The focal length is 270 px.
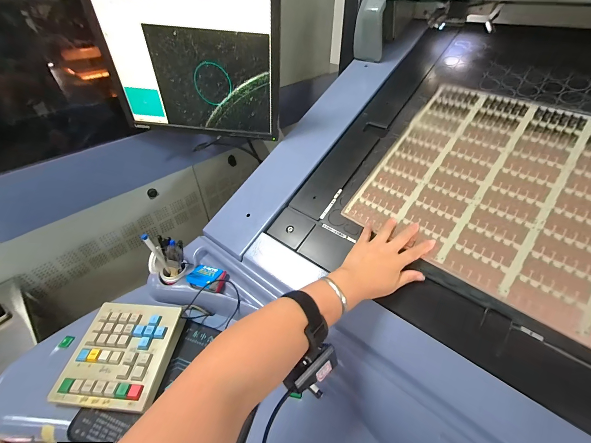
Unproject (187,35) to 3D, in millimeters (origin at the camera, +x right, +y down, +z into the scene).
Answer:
(-214, -369, 526)

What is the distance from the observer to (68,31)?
1.296 m

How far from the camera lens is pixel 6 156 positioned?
0.800 m

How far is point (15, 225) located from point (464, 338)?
0.977 meters

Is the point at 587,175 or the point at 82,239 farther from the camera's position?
the point at 82,239

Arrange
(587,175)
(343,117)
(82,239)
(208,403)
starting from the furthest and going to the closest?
(82,239) > (343,117) > (587,175) > (208,403)

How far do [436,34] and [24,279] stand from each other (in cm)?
131.4

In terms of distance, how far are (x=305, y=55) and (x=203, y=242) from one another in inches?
38.68

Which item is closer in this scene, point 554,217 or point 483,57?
point 554,217

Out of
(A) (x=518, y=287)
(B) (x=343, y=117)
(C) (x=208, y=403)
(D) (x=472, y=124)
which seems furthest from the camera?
(B) (x=343, y=117)

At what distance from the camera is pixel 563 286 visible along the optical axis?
0.365 meters

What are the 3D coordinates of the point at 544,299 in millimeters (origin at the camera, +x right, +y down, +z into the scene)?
(341, 106, 364)

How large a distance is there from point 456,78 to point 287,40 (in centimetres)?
75.9

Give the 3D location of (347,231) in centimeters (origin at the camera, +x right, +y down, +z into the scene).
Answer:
(9.7, 1.9, 49.1)

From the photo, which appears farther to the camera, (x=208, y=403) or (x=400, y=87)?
(x=400, y=87)

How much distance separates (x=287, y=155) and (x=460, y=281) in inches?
16.57

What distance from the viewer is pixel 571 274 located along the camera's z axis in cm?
37.0

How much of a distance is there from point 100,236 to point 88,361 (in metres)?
0.538

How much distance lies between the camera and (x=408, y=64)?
679 millimetres

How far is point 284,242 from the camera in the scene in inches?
20.43

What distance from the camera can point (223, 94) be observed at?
23.68 inches

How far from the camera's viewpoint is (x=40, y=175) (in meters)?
0.631

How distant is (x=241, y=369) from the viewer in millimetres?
252
